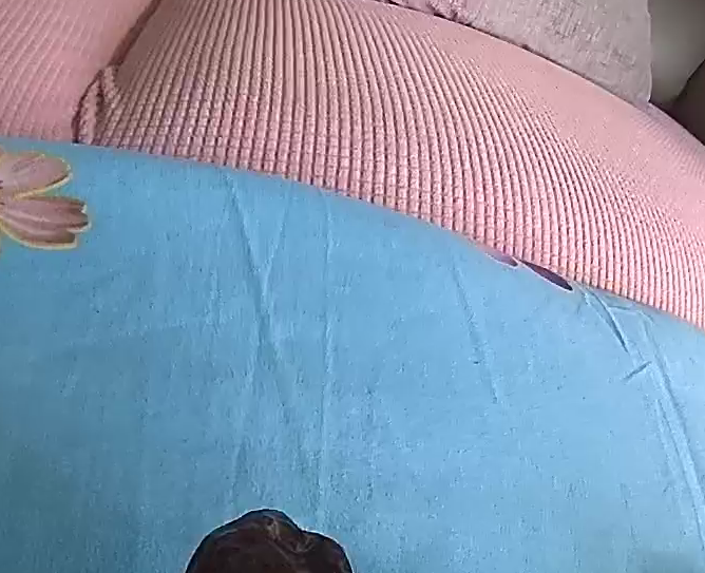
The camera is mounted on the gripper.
Prompt: For this image, determine the depth of the spot at (534, 51).
a) 25.8 inches
b) 5.6 inches
c) 55.5 inches
d) 12.0 inches
Response: a) 25.8 inches

Prompt: Length of the straight line joining the spot at (249, 403) and the spot at (244, 41)?
a) 3.8 inches
b) 12.7 inches
c) 5.7 inches
d) 8.5 inches
Response: b) 12.7 inches

Prompt: From this vantage point, how far off is the spot at (249, 403)?
a) 13.1 inches
b) 39.0 inches
c) 22.6 inches
d) 7.6 inches
Response: d) 7.6 inches

